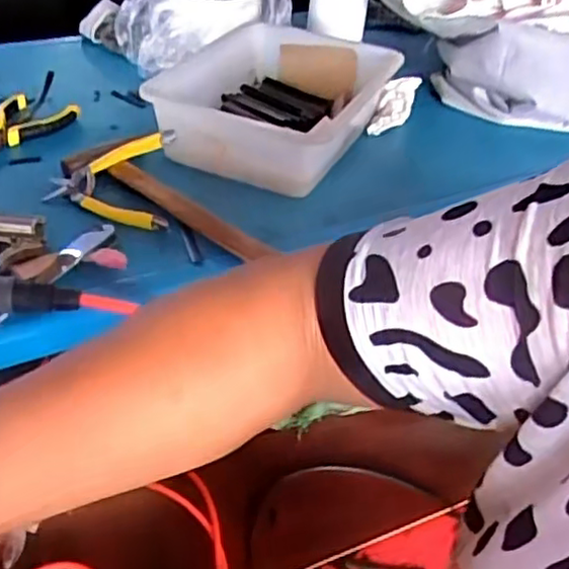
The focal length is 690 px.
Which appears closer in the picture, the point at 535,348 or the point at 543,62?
the point at 535,348

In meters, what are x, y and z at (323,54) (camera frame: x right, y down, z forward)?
(0.047, -0.285, 0.860)

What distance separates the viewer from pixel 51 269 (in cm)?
56.0

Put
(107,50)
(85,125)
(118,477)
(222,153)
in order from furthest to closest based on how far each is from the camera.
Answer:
(107,50) > (85,125) > (222,153) > (118,477)

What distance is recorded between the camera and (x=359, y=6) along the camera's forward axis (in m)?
1.009

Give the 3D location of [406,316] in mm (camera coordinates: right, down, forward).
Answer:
(47, 13, 272)

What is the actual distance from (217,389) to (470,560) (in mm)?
120

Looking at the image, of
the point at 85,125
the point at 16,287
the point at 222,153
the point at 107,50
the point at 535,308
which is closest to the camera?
the point at 535,308

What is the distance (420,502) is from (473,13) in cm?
64.0

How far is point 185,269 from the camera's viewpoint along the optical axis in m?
0.566

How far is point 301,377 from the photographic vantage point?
31.7cm

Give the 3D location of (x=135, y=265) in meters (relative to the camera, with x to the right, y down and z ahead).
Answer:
(-0.126, -0.016, 0.568)

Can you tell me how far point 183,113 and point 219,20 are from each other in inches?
12.42

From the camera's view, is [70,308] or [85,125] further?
[85,125]

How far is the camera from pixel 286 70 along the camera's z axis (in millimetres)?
859

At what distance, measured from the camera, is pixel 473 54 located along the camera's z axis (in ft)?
2.722

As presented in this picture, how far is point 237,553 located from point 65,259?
1.592 feet

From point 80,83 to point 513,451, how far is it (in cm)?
72.1

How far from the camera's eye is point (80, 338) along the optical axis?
1.704 ft

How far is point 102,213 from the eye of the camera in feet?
2.048

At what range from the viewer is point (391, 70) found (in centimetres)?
79.5

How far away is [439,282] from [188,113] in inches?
17.88

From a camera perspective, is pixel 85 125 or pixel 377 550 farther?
pixel 377 550
